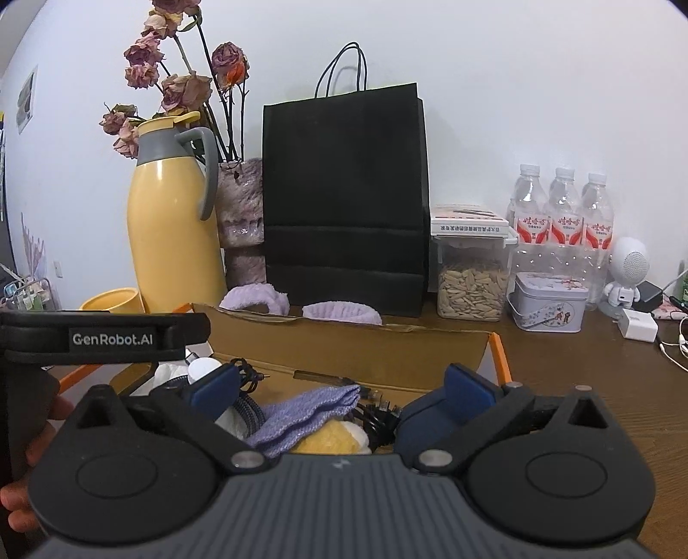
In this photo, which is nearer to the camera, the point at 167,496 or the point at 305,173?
the point at 167,496

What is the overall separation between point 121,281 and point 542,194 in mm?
1164

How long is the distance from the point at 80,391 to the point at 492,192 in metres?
0.603

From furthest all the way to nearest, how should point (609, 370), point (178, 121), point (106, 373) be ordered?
point (178, 121) → point (609, 370) → point (106, 373)

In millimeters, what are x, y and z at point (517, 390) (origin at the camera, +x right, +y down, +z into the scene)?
(52, 31, 83)

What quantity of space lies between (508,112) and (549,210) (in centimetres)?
17.4

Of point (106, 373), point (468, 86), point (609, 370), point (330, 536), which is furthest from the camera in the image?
point (468, 86)

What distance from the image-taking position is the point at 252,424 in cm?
21.4

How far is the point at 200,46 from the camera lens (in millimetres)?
525

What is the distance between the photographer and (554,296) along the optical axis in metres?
0.364

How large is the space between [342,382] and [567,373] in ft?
0.840

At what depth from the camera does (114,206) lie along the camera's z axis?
2.613 ft

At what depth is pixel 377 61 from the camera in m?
0.455

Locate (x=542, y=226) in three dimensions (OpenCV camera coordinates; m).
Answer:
(0.305, -0.093, 0.417)

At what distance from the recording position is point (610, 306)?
40.5 cm

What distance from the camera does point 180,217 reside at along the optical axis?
1.252ft

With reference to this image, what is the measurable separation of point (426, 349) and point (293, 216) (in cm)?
30.9

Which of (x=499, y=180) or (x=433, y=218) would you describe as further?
(x=499, y=180)

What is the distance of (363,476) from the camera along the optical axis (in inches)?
2.01

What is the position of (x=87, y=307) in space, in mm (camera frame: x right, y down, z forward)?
(-367, 29, 351)

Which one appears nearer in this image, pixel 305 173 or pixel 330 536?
pixel 330 536

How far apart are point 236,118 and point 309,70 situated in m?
0.164

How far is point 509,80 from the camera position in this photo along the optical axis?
394mm
